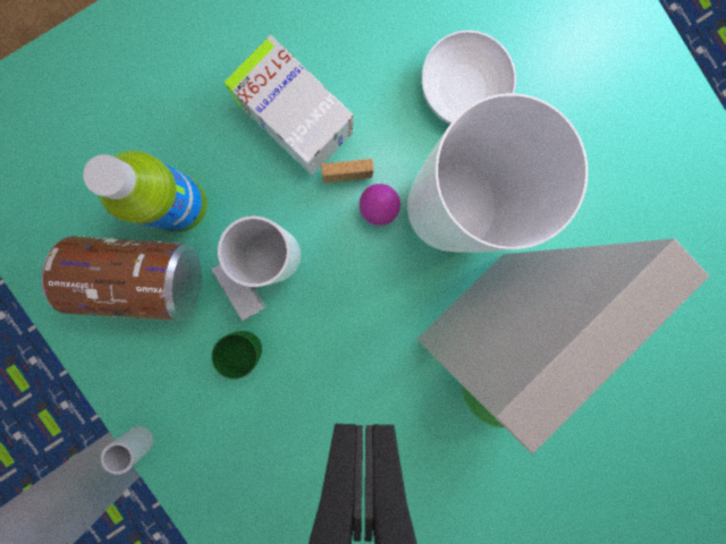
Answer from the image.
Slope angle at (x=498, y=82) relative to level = 33°
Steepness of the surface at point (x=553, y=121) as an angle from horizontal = 90°
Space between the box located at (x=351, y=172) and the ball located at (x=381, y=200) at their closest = 1 cm
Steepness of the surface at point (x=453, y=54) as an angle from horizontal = 30°
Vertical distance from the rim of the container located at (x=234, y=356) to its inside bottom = 3 cm
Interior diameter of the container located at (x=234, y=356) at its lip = 4 cm
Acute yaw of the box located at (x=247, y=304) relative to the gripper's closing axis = 59°
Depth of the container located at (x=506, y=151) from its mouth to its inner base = 15 cm
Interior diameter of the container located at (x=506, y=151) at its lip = 11 cm
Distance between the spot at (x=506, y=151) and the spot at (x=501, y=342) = 19 cm
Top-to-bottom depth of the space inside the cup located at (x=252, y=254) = 8 cm
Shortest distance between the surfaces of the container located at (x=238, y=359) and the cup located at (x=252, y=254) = 5 cm
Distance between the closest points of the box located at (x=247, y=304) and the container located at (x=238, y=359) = 1 cm
